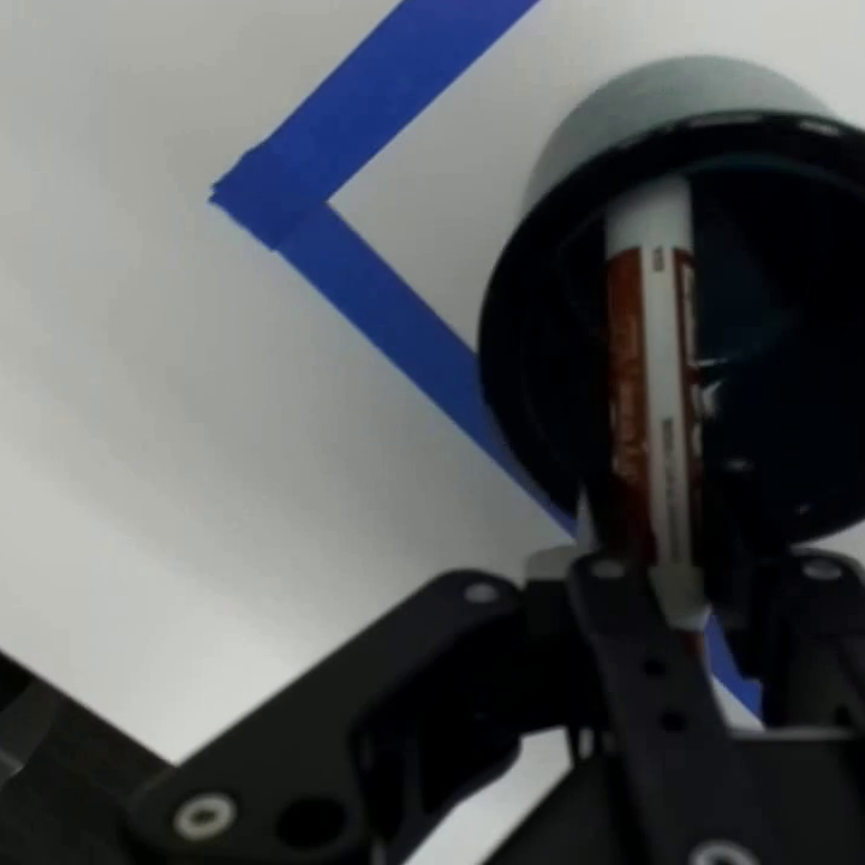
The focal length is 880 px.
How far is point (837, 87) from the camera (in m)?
0.23
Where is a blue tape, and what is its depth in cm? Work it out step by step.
Position in the image: (329, 139)
Edge pixels: (340, 65), (401, 129)
Span in pixels = sqrt((401 - 340)^2 + (129 - 65)^2) = 88 px
Physical span: about 2.3 cm
Distance from the camera = focal length * physical span / span in pixels = 880 * 2.3 / 88 = 23.0 cm
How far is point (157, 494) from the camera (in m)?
0.33
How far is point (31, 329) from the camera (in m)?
0.29
